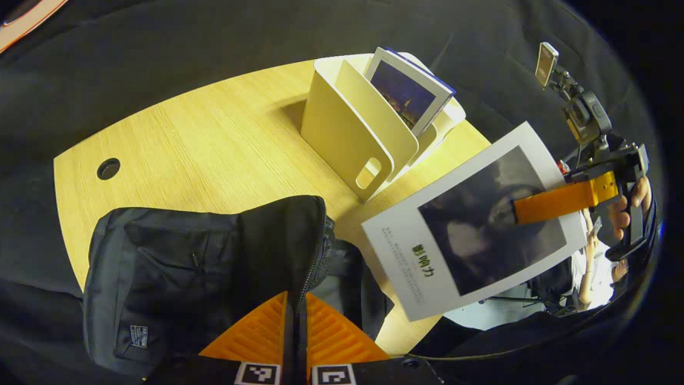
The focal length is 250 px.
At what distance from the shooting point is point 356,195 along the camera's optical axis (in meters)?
0.497

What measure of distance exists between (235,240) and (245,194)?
0.418ft

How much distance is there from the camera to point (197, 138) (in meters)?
0.450

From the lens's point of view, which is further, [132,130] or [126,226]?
[132,130]

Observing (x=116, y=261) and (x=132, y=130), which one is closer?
(x=116, y=261)

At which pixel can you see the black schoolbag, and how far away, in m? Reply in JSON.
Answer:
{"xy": [203, 272], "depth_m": 0.282}

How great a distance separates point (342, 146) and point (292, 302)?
1.204 feet

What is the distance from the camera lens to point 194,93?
0.518 meters

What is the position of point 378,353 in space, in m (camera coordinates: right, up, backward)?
(0.019, -0.074, -0.080)

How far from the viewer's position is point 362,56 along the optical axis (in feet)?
1.525

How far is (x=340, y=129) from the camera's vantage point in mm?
423

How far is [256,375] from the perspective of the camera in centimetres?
5.5

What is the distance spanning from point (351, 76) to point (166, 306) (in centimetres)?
54.7

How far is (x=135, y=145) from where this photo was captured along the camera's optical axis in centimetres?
39.2

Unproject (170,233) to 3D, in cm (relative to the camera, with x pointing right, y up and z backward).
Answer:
(-24.3, -6.6, -28.4)

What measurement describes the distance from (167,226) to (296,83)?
565 millimetres

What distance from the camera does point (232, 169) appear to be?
0.437 metres

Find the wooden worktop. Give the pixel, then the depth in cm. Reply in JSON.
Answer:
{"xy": [203, 143], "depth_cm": 44.7}

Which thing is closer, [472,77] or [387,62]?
[387,62]
